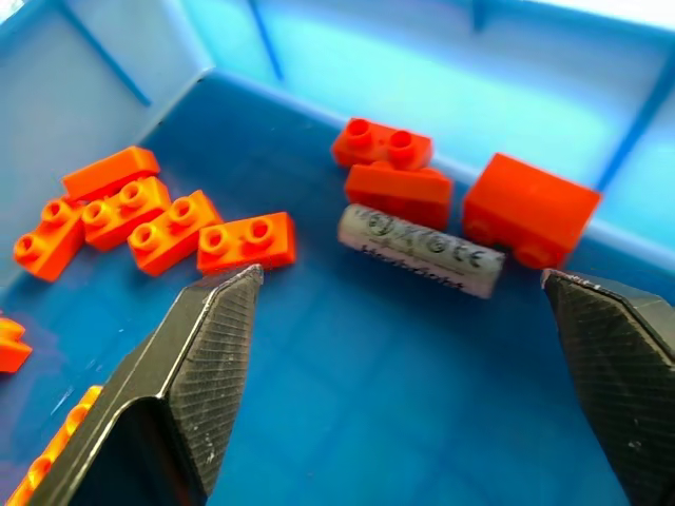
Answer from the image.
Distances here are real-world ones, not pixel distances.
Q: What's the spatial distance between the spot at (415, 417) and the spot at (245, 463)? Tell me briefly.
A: My estimate is 51 millimeters.
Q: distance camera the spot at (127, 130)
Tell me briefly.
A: Close to 188 millimeters.
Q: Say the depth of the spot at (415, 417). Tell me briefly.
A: Maybe 116 millimeters.
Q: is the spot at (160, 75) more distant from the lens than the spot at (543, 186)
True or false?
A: true
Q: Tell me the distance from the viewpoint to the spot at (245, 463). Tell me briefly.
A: Its depth is about 121 millimeters.
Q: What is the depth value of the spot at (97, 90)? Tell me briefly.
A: It's 172 millimeters away.
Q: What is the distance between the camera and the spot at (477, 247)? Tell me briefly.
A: Close to 123 millimeters.
